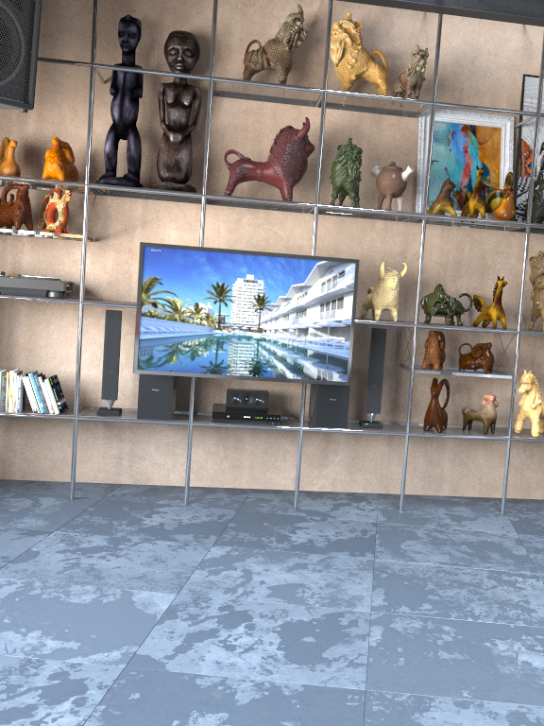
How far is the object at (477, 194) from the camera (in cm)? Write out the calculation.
Endpoints: (478, 168), (474, 215)
Actual span ≈ 25.6 cm
Apparent span = √((478 - 474)² + (215 - 168)²) = 47 px
Focal length ≈ 840 px
Depth = focal length · actual span / apparent span = 840 · 25.6 / 47 = 457.5 cm
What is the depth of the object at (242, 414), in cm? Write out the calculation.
Endpoints: (211, 413), (281, 418)
Actual span ≈ 37.0 cm
Apparent span = √((281 - 211)² + (418 - 413)²) = 70 px
Depth = focal length · actual span / apparent span = 840 · 37.0 / 70 = 444.0 cm
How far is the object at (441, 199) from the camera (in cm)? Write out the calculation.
Endpoints: (448, 177), (448, 213)
Actual span ≈ 19.2 cm
Apparent span = 213 - 177 = 36 px
Depth = focal length · actual span / apparent span = 840 · 19.2 / 36 = 448.0 cm
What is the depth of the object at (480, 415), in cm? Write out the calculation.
Endpoints: (486, 394), (486, 434)
Actual span ≈ 22.0 cm
Apparent span = 434 - 394 = 40 px
Depth = focal length · actual span / apparent span = 840 · 22.0 / 40 = 462.0 cm
